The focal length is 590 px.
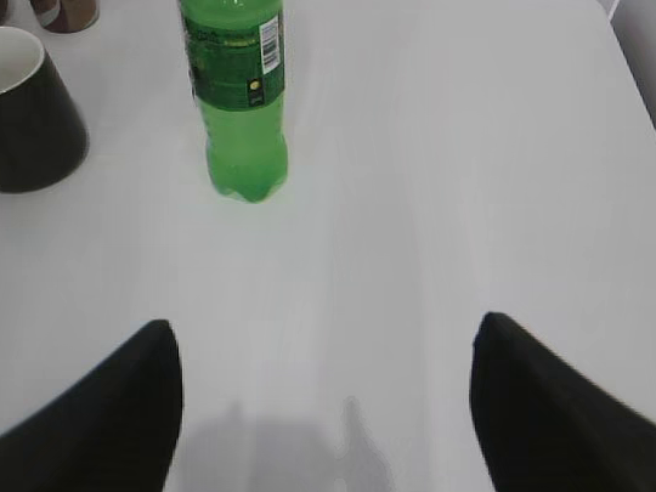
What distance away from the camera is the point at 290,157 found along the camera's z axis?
0.467 meters

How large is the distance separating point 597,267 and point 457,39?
263 mm

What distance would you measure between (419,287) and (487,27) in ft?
1.003

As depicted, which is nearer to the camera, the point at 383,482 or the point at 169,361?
the point at 169,361

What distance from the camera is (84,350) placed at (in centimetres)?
37.0

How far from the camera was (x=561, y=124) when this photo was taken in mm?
493

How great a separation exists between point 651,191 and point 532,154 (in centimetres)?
9.1

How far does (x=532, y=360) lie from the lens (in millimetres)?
97

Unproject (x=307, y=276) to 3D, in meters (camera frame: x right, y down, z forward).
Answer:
(-0.014, 0.021, 0.403)

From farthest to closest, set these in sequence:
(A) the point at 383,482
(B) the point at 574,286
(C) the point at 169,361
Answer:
1. (B) the point at 574,286
2. (A) the point at 383,482
3. (C) the point at 169,361

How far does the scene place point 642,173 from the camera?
0.464 meters

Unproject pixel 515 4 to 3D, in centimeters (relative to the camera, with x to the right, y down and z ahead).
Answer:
(18.7, -24.1, 59.2)

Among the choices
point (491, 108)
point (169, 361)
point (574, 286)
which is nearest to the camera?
point (169, 361)

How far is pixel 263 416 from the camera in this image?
13.71 inches

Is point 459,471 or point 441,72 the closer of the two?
point 459,471

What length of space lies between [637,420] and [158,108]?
1.551ft

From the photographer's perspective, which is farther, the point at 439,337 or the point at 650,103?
the point at 650,103

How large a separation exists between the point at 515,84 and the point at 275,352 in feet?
1.064

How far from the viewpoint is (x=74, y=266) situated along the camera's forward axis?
0.405m

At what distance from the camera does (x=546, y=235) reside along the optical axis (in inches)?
16.78

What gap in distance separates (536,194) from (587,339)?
120mm

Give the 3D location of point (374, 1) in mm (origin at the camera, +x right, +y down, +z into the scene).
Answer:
(46, -242, 590)

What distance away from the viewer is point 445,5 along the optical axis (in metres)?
0.588
